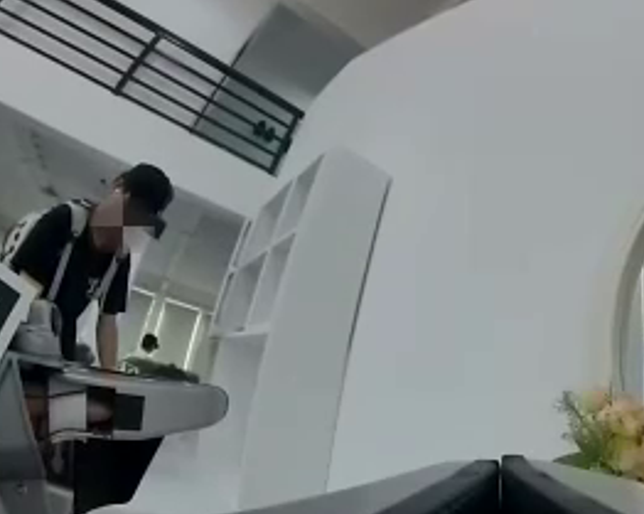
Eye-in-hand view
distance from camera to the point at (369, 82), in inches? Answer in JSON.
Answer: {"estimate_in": 87.8}
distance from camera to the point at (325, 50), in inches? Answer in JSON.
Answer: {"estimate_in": 184.8}
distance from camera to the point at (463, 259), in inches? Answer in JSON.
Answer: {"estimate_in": 32.5}
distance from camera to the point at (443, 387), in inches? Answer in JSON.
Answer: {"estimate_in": 28.9}
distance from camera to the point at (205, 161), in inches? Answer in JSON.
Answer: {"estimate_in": 131.5}
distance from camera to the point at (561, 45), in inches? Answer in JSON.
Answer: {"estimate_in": 31.4}
